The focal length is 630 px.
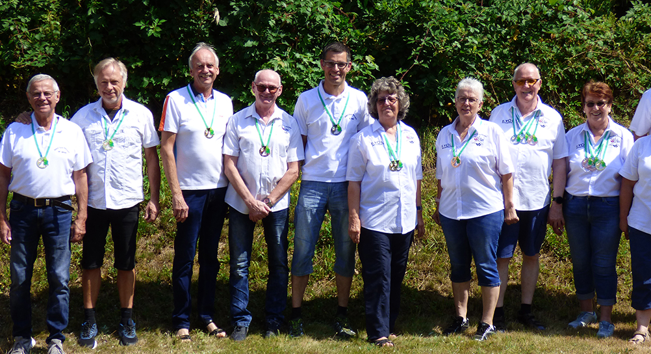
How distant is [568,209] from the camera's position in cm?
532

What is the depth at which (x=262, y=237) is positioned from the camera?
6.71 metres

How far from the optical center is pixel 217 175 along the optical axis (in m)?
5.12

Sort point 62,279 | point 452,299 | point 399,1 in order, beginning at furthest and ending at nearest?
point 399,1, point 452,299, point 62,279

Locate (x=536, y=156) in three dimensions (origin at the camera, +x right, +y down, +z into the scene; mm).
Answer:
(1765, -171, 5231)

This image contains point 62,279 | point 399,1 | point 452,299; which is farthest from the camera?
point 399,1

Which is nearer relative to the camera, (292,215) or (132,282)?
(132,282)

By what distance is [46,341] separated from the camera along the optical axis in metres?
5.14

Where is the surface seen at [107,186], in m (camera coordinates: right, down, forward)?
(-1.67, 0.07, 4.94)

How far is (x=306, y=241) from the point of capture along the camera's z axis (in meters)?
5.27

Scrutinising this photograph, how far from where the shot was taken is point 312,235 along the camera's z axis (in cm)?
527

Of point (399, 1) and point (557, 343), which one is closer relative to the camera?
point (557, 343)

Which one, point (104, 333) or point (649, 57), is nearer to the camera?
point (104, 333)

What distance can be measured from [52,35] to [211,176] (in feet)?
12.7

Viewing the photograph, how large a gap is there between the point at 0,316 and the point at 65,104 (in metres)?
3.04

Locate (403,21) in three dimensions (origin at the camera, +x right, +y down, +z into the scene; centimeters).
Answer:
(95, -189, 766)

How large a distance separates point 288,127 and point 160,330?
207 centimetres

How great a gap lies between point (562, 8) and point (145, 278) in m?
5.98

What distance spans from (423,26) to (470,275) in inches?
133

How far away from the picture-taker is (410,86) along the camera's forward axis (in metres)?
7.90

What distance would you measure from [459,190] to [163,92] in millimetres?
4069

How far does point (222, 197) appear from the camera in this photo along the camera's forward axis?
206 inches

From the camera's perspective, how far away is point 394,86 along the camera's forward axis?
4999 mm
